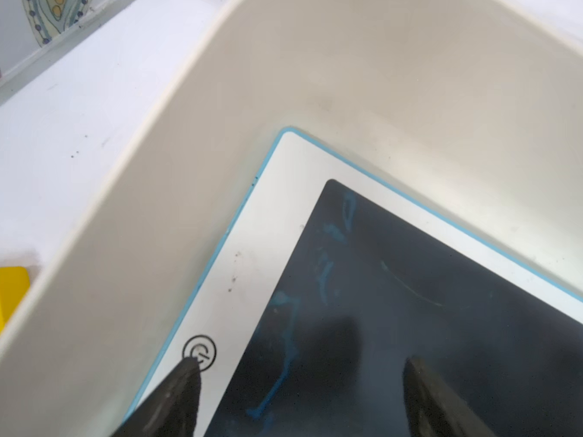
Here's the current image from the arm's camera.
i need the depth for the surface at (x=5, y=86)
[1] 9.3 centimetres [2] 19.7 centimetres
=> 2
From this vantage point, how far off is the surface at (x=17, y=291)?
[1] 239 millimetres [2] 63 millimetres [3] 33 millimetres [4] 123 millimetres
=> 4
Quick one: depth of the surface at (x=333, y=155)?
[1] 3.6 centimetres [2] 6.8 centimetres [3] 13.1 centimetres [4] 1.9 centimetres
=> 3
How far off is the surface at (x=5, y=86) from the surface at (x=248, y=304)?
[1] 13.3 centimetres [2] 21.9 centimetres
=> 2
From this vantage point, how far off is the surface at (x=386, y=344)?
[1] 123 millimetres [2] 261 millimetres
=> 1
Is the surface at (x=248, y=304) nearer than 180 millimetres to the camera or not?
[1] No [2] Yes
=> 2
